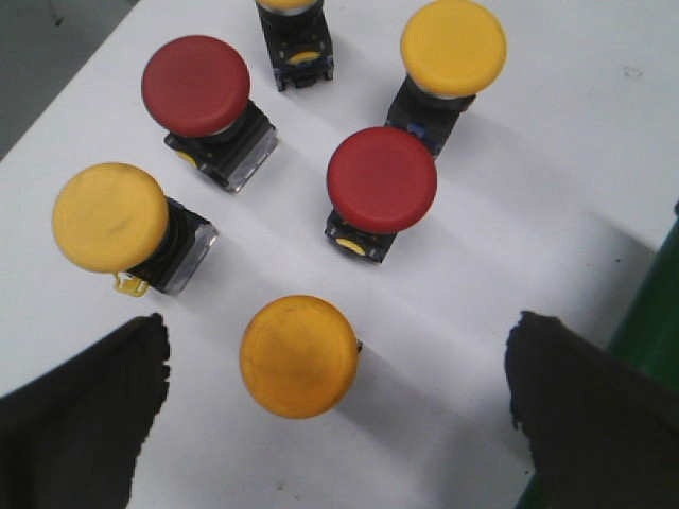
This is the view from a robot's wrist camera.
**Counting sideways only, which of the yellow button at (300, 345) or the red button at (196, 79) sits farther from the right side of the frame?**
the red button

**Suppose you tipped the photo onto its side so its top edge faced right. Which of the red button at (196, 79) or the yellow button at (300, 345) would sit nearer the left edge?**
the yellow button

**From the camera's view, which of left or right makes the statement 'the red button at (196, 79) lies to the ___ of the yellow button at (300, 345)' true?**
left

